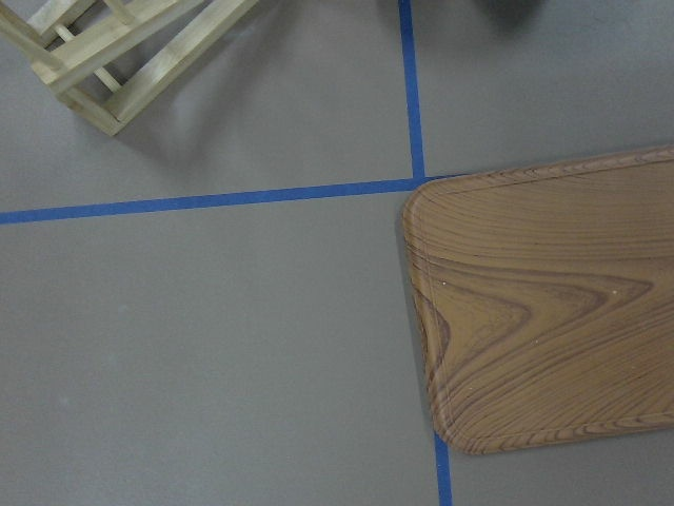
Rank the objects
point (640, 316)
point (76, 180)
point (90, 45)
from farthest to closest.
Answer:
point (76, 180)
point (640, 316)
point (90, 45)

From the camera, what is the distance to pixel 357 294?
0.398 meters

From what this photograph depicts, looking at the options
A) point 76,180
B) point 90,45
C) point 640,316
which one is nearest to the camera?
point 90,45

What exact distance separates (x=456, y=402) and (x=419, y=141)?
0.689 ft

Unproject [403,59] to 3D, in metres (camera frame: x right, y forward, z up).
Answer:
(0.055, 0.410, 0.164)

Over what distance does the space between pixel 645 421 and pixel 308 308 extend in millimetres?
273

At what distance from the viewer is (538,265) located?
383 mm

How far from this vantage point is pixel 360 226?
402 millimetres

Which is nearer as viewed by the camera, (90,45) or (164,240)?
(90,45)

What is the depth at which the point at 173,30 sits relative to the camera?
0.415 metres

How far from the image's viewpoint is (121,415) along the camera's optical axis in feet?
1.309

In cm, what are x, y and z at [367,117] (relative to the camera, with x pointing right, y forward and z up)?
(2.5, 40.8, 11.5)

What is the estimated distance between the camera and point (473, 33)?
1.340 feet

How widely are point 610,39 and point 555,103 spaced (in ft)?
0.233

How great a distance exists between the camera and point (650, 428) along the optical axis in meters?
0.371

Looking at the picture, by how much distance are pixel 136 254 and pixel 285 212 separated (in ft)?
0.425

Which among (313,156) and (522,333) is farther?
(313,156)

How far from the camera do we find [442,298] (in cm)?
38.4

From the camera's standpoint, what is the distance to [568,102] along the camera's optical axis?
1.314 ft

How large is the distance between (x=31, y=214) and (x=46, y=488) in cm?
22.6

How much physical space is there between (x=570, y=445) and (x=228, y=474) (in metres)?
0.271

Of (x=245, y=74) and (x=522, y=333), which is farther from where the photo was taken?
(x=245, y=74)

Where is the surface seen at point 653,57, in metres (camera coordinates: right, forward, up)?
(0.259, 0.399, 0.163)
